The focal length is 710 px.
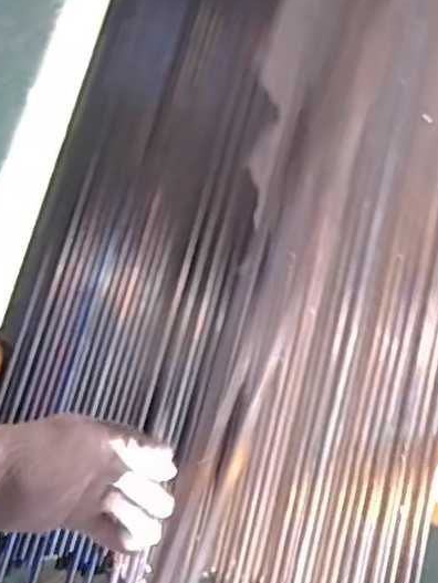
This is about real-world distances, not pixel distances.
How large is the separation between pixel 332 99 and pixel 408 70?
0.10 m

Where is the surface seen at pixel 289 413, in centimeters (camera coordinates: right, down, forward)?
(8.0, 14.0, 80.1)

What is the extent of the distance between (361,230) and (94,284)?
330mm

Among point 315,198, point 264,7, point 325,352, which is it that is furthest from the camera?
point 264,7

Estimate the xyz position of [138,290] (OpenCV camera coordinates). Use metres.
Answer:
(-0.101, 0.002, 0.899)

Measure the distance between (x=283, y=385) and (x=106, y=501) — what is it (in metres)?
0.30

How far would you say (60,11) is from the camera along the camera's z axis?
175.9 centimetres

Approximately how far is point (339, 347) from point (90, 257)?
33.2 centimetres

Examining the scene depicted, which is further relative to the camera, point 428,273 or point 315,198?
point 315,198

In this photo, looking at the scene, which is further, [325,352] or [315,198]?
[315,198]

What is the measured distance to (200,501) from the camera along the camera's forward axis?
0.79 m

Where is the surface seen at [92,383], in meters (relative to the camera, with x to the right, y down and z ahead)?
(-0.159, 0.116, 0.871)

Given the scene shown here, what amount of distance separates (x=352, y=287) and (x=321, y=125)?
238 millimetres

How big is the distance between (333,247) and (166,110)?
0.970 ft

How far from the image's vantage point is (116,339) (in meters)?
0.89

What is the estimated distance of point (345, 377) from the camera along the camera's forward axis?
80.2cm

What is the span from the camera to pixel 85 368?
87.7 cm

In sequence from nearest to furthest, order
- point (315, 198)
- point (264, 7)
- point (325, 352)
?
point (325, 352) → point (315, 198) → point (264, 7)

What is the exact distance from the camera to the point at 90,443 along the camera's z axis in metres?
0.49

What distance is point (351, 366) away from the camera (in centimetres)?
80.7

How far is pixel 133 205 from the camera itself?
93.0 centimetres

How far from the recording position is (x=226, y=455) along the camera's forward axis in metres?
0.80

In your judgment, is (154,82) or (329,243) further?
(154,82)
